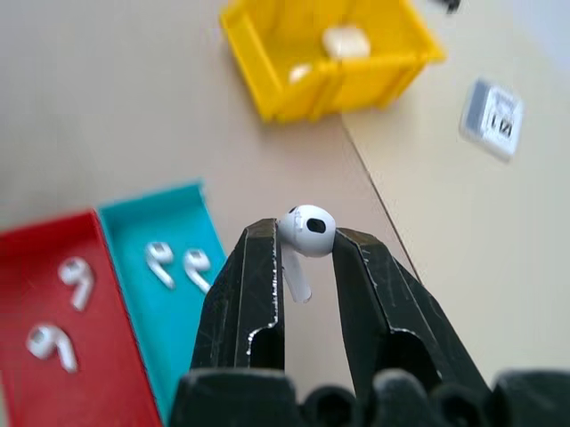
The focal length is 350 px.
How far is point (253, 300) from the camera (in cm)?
6.3
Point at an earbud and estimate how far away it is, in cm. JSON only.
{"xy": [46, 337], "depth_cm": 20.5}
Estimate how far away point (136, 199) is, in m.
0.234
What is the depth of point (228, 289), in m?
0.067
